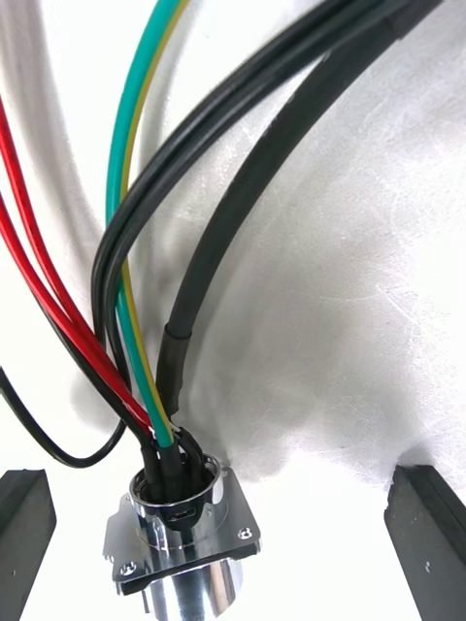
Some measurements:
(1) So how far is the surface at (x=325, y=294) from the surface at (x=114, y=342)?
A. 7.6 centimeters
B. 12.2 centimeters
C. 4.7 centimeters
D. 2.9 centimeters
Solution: C. 4.7 centimeters
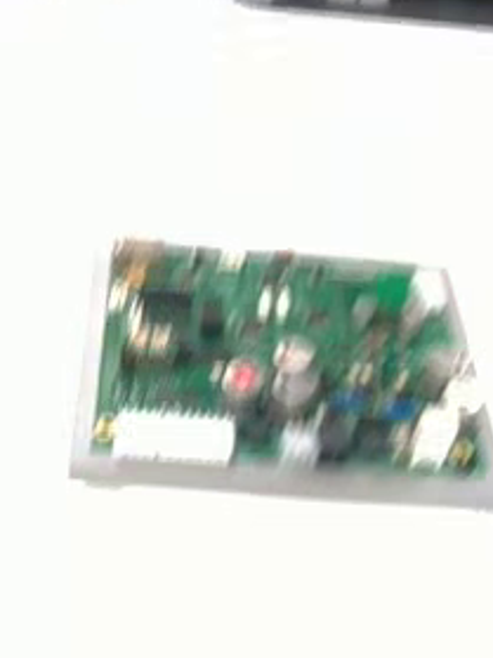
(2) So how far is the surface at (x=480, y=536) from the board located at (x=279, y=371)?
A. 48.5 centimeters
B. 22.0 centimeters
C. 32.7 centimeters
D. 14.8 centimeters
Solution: B. 22.0 centimeters
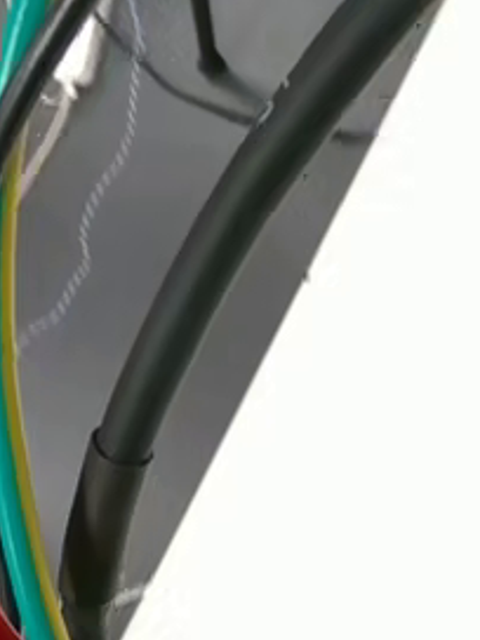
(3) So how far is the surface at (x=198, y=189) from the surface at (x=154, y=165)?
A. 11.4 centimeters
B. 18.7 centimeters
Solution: A. 11.4 centimeters
